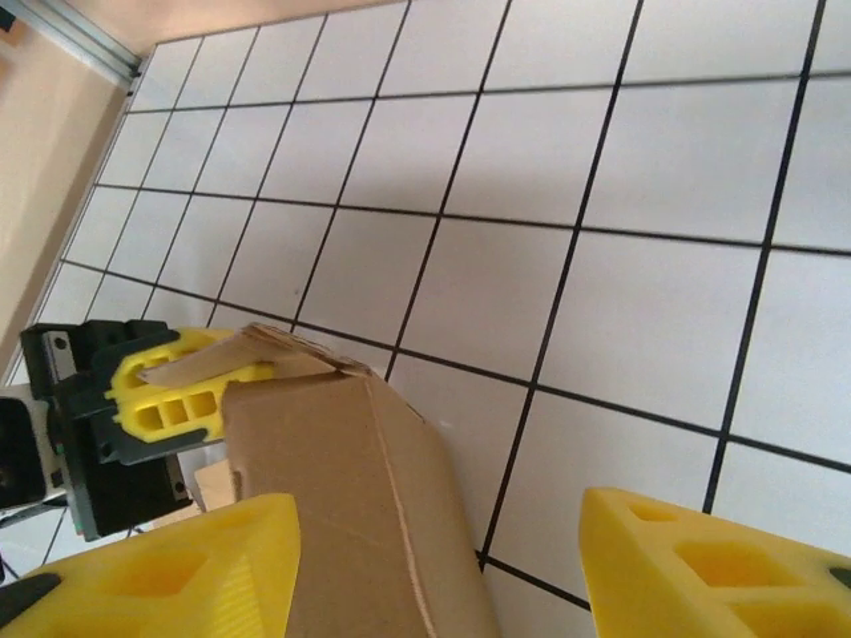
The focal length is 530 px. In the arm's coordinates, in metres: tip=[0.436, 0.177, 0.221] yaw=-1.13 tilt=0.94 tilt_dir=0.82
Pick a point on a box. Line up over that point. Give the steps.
Box: at (346, 479)
Going straight down, the gripper lands at: (621, 529)
Gap right in the picture ≈ -0.054 m
Gap up in the picture ≈ 0.014 m
Picture right, in the arm's axes = (cos(yaw), sin(yaw)) = (cos(-1.13), sin(-1.13)) = (0.427, -0.904)
Picture up, in the arm's axes = (-sin(yaw), cos(yaw)) = (0.904, 0.427)
Move = gap right · picture right + gap up · picture up = -0.054 · (0.427, -0.904) + 0.014 · (0.904, 0.427) = (-0.010, 0.055) m
New position = tip + move = (0.436, 0.177) + (-0.010, 0.055) = (0.426, 0.232) m
Length of the move = √((-0.010)² + 0.055²) = 0.056 m
Already lined up (within 0.02 m)? 0.056 ≥ 0.02, so no
